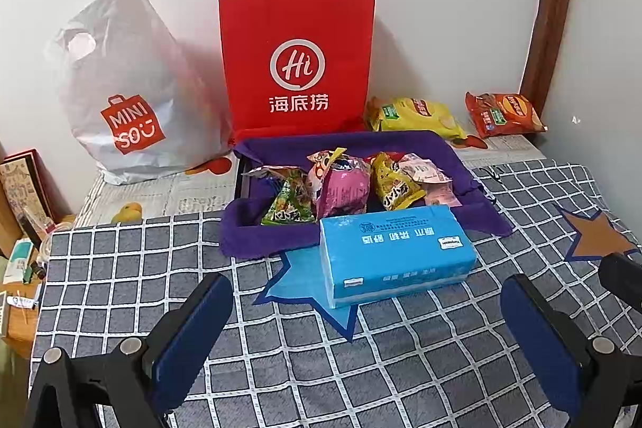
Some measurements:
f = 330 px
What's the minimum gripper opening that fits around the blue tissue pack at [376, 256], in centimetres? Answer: Close to 9 centimetres.
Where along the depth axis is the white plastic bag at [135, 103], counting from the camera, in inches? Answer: It's roughly 15 inches from the lens.
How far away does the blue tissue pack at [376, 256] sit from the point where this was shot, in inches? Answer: Depth: 12 inches.
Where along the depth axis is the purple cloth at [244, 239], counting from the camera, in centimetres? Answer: The depth is 35 centimetres.
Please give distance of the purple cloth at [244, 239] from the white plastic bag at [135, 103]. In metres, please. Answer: Around 0.26 metres.
